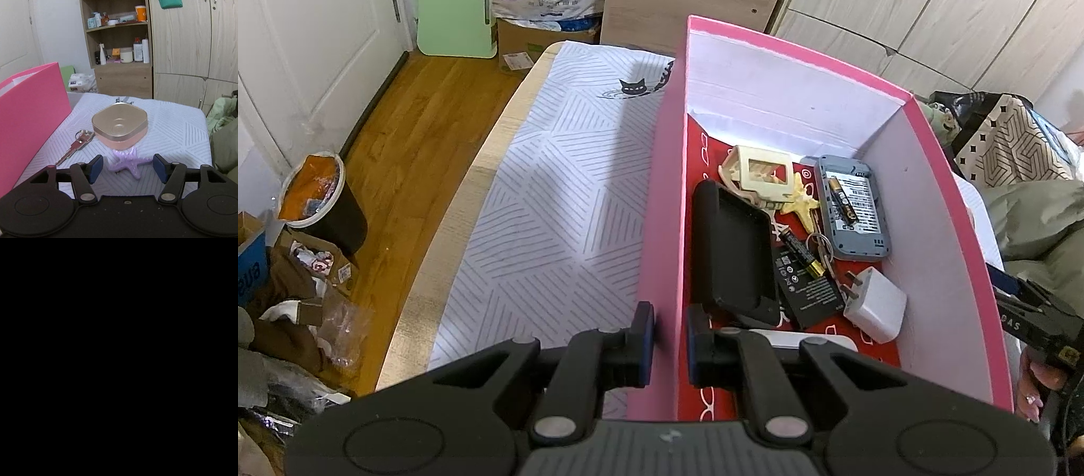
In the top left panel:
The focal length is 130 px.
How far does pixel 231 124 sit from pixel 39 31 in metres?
1.976

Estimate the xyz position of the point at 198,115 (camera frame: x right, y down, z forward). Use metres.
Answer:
(0.150, -0.009, 0.229)

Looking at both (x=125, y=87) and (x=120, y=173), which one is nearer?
(x=120, y=173)

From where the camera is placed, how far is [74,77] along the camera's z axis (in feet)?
4.271

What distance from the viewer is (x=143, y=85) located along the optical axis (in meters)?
1.016

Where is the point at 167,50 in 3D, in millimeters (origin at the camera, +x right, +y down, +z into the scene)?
(309, -463, 786)

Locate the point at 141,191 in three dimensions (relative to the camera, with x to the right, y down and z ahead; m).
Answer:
(0.023, 0.078, 0.131)

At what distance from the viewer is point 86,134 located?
21.6 cm

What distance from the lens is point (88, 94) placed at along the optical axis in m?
0.351

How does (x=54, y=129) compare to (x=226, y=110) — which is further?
(x=226, y=110)

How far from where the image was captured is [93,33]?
3.228 feet

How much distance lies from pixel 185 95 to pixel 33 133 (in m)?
1.004

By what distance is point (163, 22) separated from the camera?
2.232 feet

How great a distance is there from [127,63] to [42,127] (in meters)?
0.926

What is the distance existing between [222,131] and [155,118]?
0.921 ft

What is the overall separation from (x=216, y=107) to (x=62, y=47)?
165.3cm

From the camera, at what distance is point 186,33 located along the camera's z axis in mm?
677

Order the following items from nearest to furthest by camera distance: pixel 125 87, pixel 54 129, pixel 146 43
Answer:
pixel 54 129, pixel 146 43, pixel 125 87

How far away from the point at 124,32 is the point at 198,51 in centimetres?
66.9

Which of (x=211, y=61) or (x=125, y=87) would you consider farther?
(x=125, y=87)

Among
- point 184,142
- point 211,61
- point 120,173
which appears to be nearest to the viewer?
point 120,173

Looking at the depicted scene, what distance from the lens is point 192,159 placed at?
154 mm

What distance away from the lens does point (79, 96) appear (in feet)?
1.133
